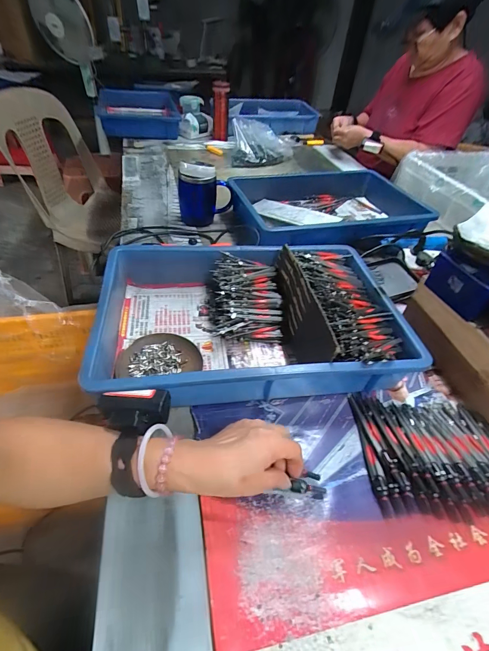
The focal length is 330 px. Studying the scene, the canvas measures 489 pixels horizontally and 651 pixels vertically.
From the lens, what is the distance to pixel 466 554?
0.34 metres

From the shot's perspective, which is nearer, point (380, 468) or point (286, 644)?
point (286, 644)

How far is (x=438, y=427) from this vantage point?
432mm

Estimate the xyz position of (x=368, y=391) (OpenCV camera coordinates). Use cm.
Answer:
(18.0, 9.6, 47.4)

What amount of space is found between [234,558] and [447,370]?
1.317ft

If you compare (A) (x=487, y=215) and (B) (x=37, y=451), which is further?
(A) (x=487, y=215)

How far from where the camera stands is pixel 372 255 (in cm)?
73.2

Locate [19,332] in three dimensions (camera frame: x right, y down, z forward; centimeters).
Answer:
(-50.1, 1.6, 72.6)

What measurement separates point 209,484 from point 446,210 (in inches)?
37.11

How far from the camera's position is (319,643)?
0.925 ft

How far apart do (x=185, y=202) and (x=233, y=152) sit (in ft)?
1.72

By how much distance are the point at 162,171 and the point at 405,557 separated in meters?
1.09

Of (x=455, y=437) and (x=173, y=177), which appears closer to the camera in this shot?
(x=455, y=437)

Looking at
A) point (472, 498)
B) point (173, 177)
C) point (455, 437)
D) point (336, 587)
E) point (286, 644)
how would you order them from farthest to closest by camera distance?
point (173, 177), point (455, 437), point (472, 498), point (336, 587), point (286, 644)

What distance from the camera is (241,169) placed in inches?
43.81

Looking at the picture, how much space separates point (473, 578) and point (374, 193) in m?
0.89

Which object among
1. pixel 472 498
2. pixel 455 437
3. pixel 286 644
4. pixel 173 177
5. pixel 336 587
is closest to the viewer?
pixel 286 644

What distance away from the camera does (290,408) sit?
458mm

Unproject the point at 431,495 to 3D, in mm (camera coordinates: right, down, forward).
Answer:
(212, 193, 370)

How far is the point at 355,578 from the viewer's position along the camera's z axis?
12.48 inches

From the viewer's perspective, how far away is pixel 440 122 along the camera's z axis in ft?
3.48

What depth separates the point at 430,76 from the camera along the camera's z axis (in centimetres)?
109.4

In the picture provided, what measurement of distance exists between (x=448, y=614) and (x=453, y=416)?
23.1 cm
